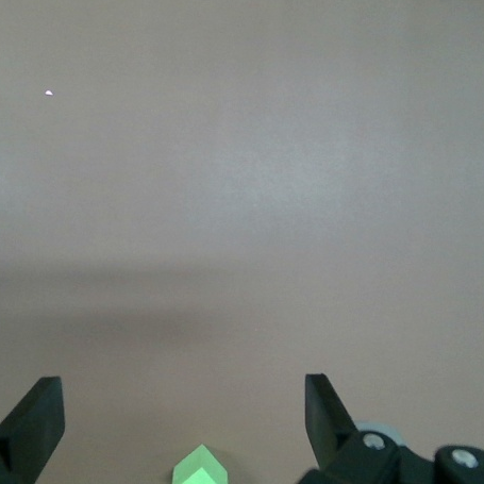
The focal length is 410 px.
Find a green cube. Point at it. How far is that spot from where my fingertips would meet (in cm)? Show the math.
Where the fingertips would meet: at (185, 380), depth ≈ 16.4 cm
Green cube: at (199, 468), depth ≈ 59.8 cm
Ahead = object depth - fingertip depth = 59.8 - 16.4 = 43.4 cm
Right of the fingertips ≈ -0.8 cm
Down from the fingertips ≈ 28.9 cm
Distance = sqrt(ahead^2 + right^2 + down^2) = sqrt(43.4^2 + (-0.8)^2 + 28.9^2) = 52.1 cm
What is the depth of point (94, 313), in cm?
64.0
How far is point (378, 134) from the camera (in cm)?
61.4
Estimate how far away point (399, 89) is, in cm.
60.9
